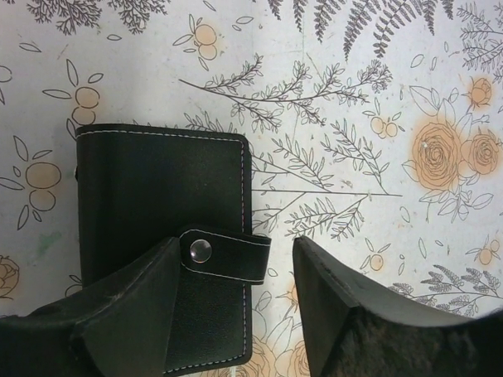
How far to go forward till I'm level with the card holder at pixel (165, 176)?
That'd be 1.7 centimeters.
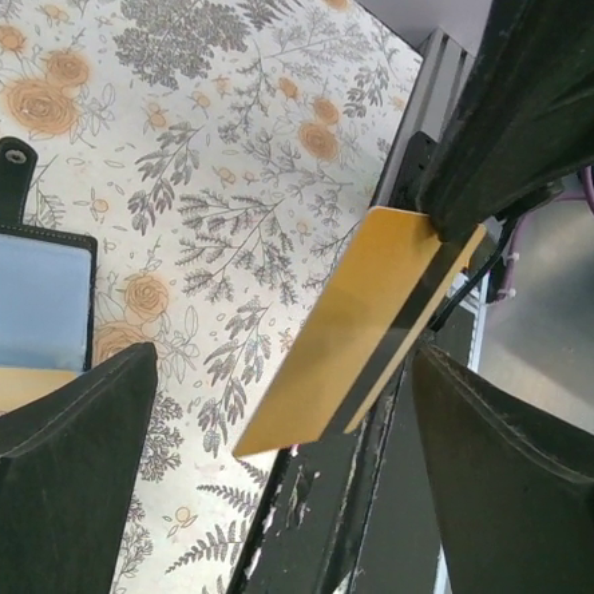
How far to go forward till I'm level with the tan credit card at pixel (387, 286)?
That'd be 1.5 centimeters.
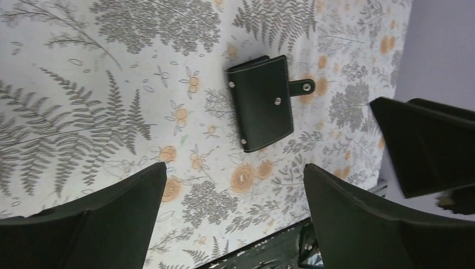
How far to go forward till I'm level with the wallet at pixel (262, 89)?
That'd be 14.3 centimeters.
